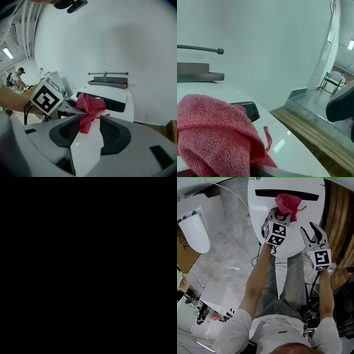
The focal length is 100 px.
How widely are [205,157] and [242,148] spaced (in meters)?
0.03

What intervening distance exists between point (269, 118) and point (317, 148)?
0.76m

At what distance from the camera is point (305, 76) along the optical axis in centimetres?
156.2

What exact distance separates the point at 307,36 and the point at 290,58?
0.38m

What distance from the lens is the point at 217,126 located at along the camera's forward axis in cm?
6.0

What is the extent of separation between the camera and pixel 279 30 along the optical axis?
0.64 metres

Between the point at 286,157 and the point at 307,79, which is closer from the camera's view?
the point at 286,157

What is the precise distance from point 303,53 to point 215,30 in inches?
38.79

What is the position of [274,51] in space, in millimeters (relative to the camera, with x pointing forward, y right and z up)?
(669, 58, 227)

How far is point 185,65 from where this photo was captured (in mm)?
263

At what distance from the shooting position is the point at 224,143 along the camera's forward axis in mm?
57

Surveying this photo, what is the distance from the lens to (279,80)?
90.4 cm

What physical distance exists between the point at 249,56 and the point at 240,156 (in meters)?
0.49

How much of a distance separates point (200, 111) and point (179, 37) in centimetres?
30.7

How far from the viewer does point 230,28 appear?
1.216ft

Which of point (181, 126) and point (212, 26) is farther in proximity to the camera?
point (212, 26)

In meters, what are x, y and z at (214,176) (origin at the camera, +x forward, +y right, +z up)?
(0.047, -0.029, -0.056)

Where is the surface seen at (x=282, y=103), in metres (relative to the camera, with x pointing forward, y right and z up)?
(1.198, 0.191, -0.161)

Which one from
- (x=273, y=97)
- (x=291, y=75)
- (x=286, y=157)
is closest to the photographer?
(x=286, y=157)

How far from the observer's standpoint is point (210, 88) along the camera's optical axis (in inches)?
8.68

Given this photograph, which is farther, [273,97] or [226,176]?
[273,97]

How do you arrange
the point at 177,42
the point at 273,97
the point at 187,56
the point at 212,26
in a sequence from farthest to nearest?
the point at 273,97, the point at 212,26, the point at 187,56, the point at 177,42

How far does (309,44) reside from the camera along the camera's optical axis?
1195 mm
